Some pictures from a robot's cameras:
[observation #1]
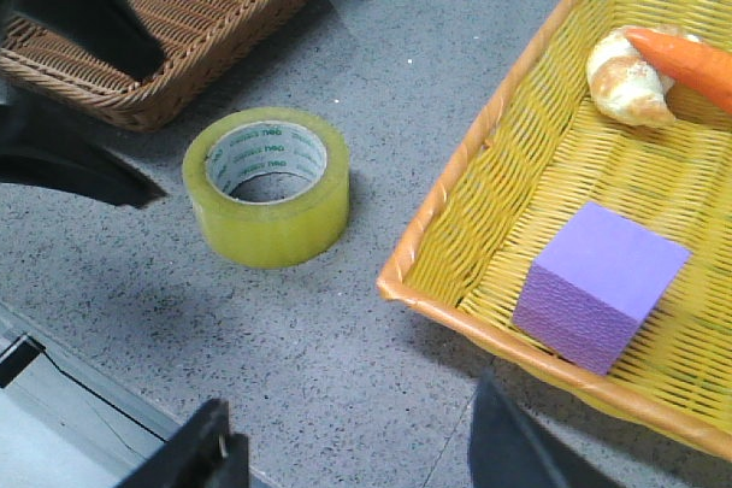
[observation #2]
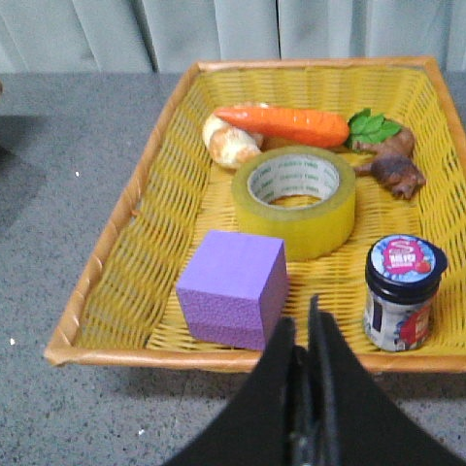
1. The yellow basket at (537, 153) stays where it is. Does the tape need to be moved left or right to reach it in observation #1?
Right.
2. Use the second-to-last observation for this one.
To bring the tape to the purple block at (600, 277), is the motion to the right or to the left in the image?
Right.
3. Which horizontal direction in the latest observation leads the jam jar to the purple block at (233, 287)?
Left.
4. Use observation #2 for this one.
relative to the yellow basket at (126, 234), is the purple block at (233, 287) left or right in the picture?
Right.
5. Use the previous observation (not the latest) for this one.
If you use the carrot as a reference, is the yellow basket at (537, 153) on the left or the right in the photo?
Left.
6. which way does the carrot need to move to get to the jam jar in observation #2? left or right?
Right.
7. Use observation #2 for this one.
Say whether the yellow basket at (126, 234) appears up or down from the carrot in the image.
Down.
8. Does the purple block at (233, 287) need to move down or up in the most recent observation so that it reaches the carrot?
Up.
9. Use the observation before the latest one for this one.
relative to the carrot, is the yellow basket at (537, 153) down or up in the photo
Down.
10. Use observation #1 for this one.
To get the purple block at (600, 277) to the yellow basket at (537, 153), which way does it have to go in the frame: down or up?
Up.
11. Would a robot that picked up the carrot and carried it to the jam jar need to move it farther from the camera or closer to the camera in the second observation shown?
Closer.
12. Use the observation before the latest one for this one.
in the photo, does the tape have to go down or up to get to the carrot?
Up.
